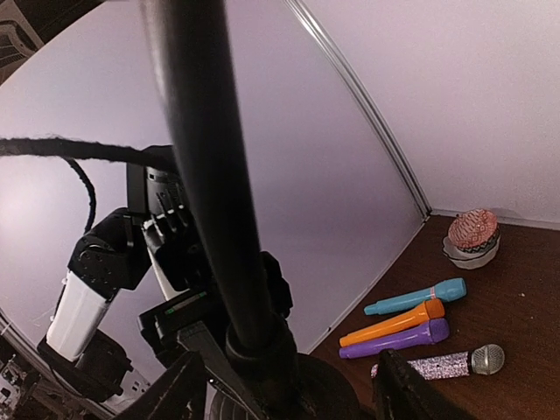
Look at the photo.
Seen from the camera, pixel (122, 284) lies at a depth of 9.0 inches.
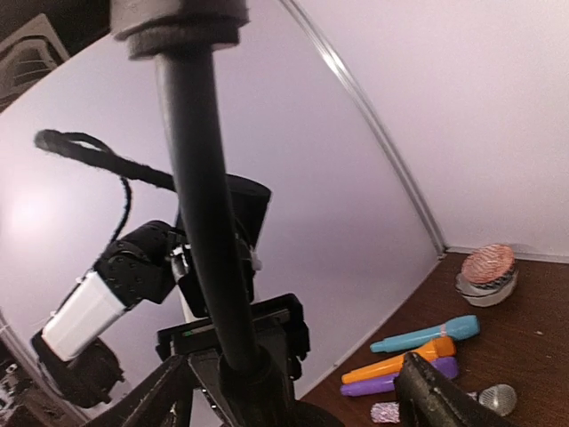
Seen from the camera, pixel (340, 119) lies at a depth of 28.1 inches.
